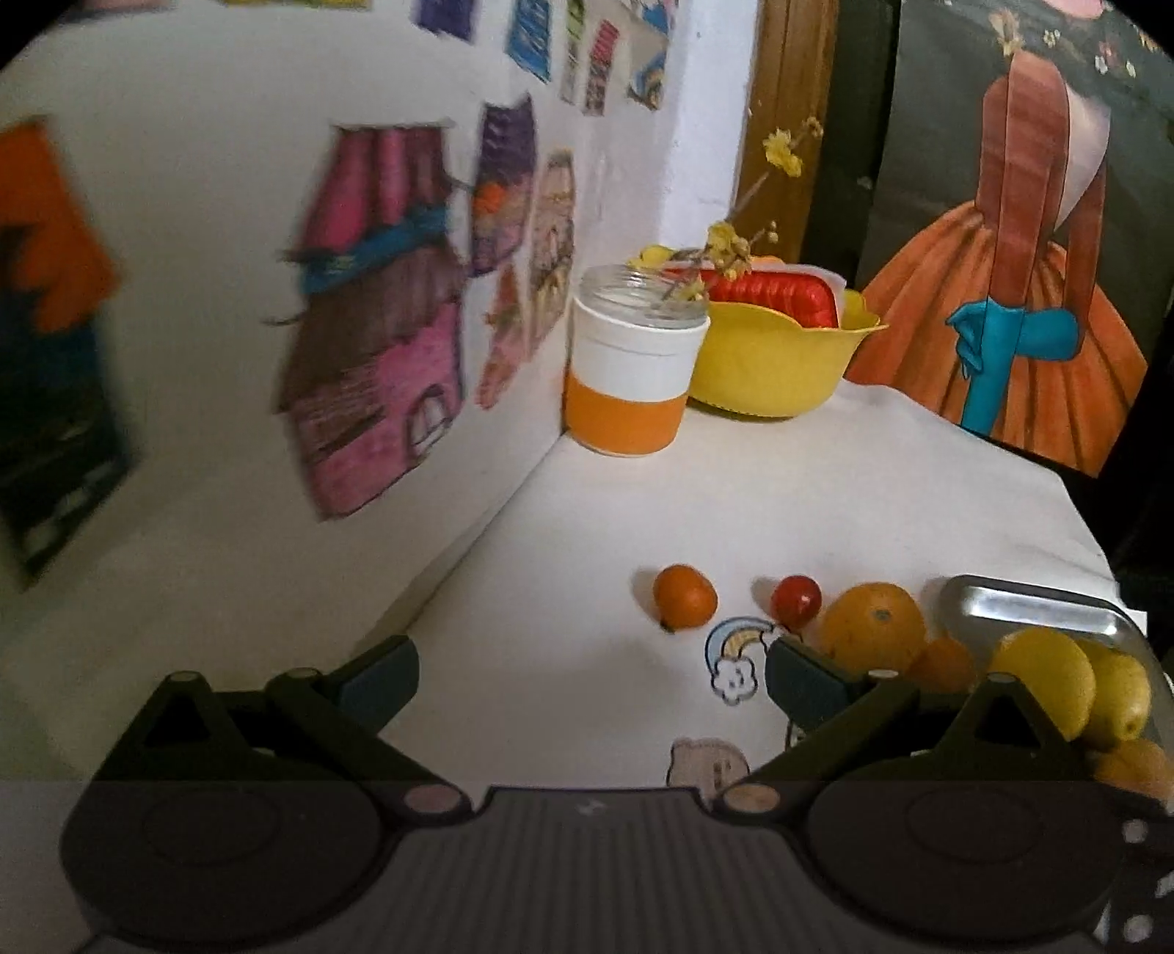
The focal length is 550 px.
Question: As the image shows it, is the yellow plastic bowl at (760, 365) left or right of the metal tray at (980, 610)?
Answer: Left

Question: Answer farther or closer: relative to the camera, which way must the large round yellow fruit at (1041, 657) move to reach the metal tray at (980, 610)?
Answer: Farther

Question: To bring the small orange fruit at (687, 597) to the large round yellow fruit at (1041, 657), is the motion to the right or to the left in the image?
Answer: Right

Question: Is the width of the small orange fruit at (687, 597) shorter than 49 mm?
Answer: Yes

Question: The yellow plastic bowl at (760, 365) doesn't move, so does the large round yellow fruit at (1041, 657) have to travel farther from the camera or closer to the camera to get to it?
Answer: Farther

